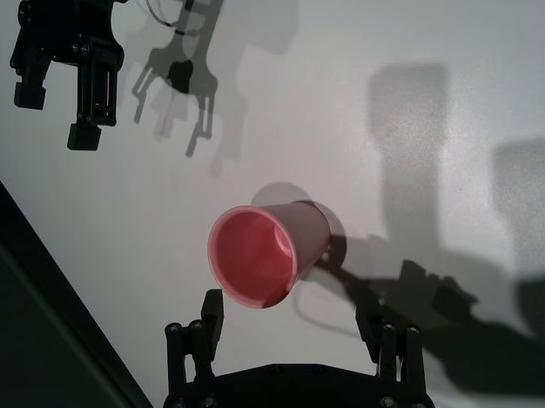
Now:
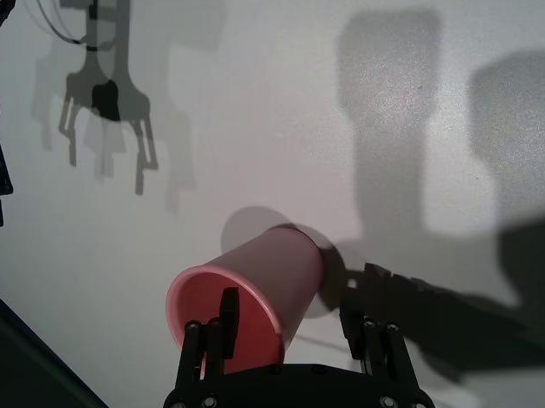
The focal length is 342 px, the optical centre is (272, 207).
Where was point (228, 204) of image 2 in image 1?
[263, 177]
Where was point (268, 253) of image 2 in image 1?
[294, 211]
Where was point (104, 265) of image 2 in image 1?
[140, 211]
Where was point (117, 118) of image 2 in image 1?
[186, 91]
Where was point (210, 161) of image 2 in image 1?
[256, 140]
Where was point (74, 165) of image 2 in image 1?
[137, 123]
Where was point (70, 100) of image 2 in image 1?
[148, 69]
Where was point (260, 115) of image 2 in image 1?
[306, 111]
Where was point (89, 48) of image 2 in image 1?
[177, 31]
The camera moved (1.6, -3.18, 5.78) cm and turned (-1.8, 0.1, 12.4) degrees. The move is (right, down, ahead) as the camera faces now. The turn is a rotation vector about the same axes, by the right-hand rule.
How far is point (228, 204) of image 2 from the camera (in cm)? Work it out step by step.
In image 1: (263, 177)
Lens distortion: small
Corrected for the turn = (263, 177) rotated by (1.8, -0.1, -12.4) degrees = (255, 169)
Shift in y = 169 - 204 = -35 px
Pixels from centre = 169 - 207 = -38 px
Depth = (focal length * move down - pixels from centre * move ahead) / shift = (342 * (-3.18) - (-38) * 5.78) / (-35) = (-1087.56 - (-219.64)) / (-35) = -867.92 / (-35) = 24.8 cm
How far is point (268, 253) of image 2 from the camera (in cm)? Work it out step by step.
In image 1: (294, 211)
Lens distortion: small
Corrected for the turn = (294, 211) rotated by (1.8, -0.1, -12.4) degrees = (293, 196)
Shift in y = 196 - 253 = -57 px
Pixels from centre = 196 - 207 = -11 px
Depth = (focal length * move down - pixels from centre * move ahead) / shift = (342 * (-3.18) - (-11) * 5.78) / (-57) = (-1087.56 - (-63.58)) / (-57) = -1023.98 / (-57) = 18.0 cm
